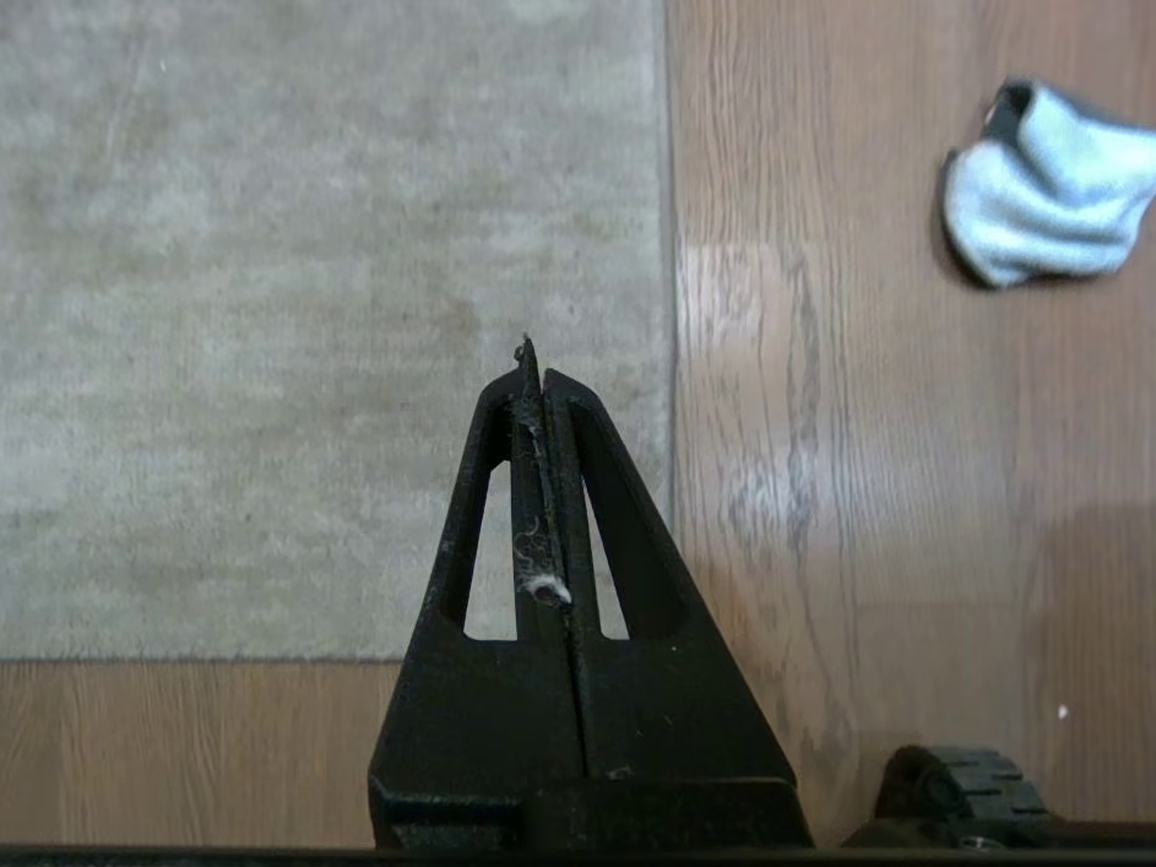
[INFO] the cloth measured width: 6.0 inches
